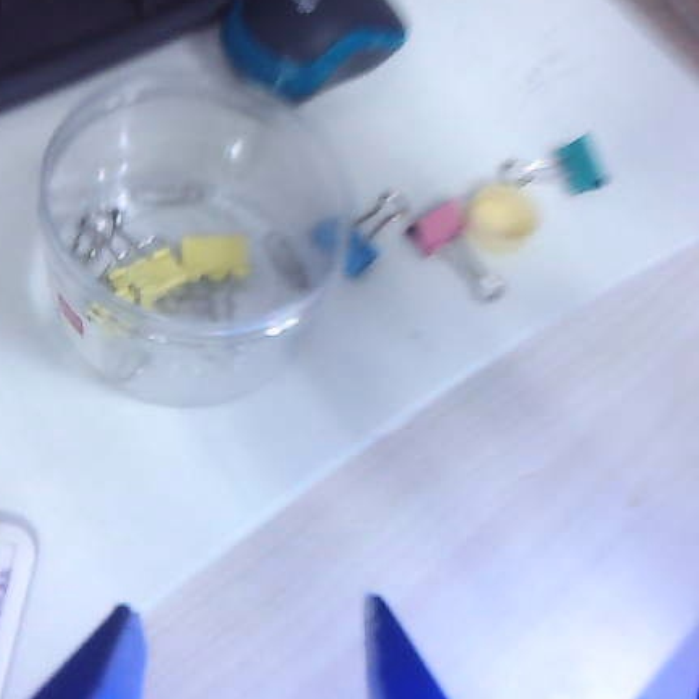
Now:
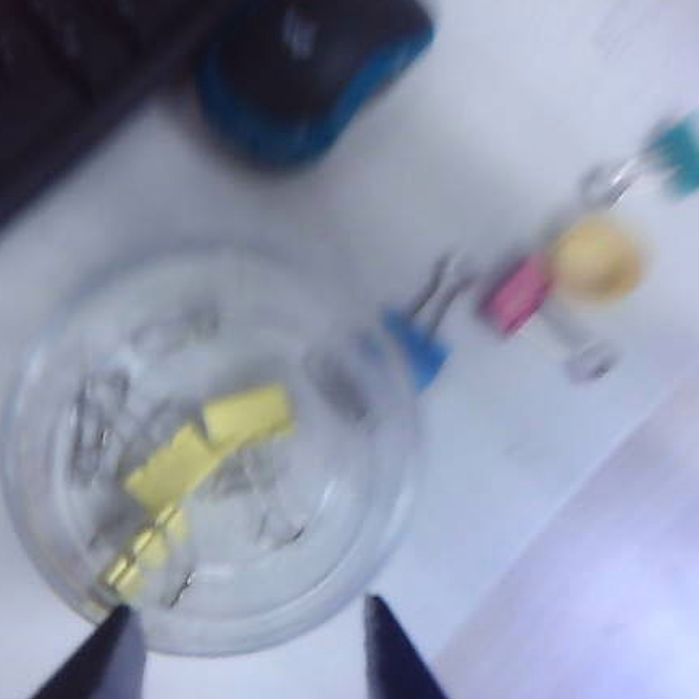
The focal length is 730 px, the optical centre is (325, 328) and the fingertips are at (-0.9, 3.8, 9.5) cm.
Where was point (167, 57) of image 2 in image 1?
[203, 3]
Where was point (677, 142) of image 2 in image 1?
[573, 155]
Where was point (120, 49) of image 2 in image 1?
out of view
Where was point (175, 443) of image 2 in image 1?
[154, 257]
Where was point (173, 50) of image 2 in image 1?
[209, 0]
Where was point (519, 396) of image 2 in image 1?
[428, 300]
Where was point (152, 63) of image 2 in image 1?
[192, 4]
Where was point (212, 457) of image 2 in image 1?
[182, 273]
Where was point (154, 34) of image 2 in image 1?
out of view
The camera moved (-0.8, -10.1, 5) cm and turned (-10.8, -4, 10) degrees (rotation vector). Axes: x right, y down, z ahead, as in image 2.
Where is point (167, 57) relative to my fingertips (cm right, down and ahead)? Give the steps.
In image 1: (203, 3)
Lens distortion: small
Without the rotation = (203, 3) rotated by (10.8, 4, -10) degrees = (172, -147)
Disparity in y = -147 - 57 = -204 px
Pixels from centre = -147 - 328 = -475 px
Depth = (focal length × move down - pixels from centre × move ahead) / disparity = (730 × (-10.1) - (-475) × 5) / (-204) = (-7373 - (-2375)) / (-204) = -4998 / (-204) = 24.5 cm
Right of the camera = (x - centre x) × depth / focal length = (167 - 325) × 24.5 / 730 = -5.3 cm
Down from the camera = (y - centre y) × depth / focal length = (57 - 328) × 24.5 / 730 = -9.1 cm
Offset = (right, down, depth) - fingertips = (-5.3, -9.1, 24.5) - (-0.9, 3.8, 9.5) = (-4.4, -12.9, 15.0) cm
Is that point where the fingertips would close? no
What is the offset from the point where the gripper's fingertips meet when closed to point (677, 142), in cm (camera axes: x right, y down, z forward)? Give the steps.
In image 1: (573, 155)
Lens distortion: small
Without the rotation = (573, 155) rotated by (10.8, 4, -10) degrees = (601, -56)
Disparity in y = -56 - 142 = -198 px
Pixels from centre = -56 - 328 = -384 px
Depth = (focal length × move down - pixels from centre × move ahead) / disparity = (730 × (-10.1) - (-384) × 5) / (-198) = (-7373 - (-1920)) / (-198) = -5453 / (-198) = 27.5 cm
Right of the camera ≈ 13.1 cm
Down from the camera ≈ -6.9 cm
Offset = (right, down, depth) - fingertips = (13.1, -6.9, 27.5) - (-0.9, 3.8, 9.5) = (14.0, -10.7, 18.0) cm
Is that point where the fingertips would close? no
